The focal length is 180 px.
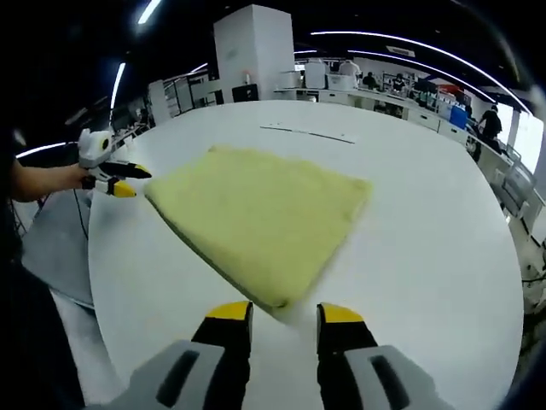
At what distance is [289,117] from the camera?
1.879 feet

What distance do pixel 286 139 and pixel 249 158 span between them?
0.441 feet

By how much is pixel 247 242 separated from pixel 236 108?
3.226 ft

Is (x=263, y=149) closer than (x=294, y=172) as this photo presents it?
No

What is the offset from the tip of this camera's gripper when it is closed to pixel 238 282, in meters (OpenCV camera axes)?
(-0.049, 0.003, 0.024)

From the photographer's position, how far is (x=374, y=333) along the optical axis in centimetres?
10.3

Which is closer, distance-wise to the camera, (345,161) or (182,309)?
(182,309)

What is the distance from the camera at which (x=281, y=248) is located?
0.567 feet

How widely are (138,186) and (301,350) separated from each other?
0.459 meters

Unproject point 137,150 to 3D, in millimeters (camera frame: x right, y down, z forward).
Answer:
(-725, -339, 652)

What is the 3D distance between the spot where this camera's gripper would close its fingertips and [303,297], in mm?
15

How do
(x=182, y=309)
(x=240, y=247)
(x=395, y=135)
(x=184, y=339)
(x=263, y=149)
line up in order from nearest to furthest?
(x=184, y=339)
(x=182, y=309)
(x=240, y=247)
(x=263, y=149)
(x=395, y=135)

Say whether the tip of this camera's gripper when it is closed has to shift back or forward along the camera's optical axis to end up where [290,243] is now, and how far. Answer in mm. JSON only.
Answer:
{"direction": "forward", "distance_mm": 49}

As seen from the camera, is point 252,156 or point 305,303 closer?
point 305,303

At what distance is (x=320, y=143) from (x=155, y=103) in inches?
247.99

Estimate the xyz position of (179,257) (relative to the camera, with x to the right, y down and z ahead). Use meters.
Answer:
(-0.114, 0.045, 0.176)

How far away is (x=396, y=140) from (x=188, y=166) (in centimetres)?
53.8

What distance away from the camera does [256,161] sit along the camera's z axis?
31.1 cm

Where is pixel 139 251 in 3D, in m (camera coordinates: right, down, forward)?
(-0.192, 0.046, 0.187)

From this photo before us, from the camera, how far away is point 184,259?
17.4cm

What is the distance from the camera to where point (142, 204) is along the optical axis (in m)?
0.267

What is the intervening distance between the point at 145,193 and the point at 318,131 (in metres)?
0.450

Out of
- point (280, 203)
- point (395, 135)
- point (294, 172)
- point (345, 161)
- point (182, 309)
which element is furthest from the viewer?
point (395, 135)

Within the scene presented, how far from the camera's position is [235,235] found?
0.191m

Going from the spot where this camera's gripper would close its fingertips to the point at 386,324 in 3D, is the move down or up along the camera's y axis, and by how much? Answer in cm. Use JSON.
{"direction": "down", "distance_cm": 2.9}

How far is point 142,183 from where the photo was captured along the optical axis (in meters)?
0.342

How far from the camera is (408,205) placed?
0.213 meters
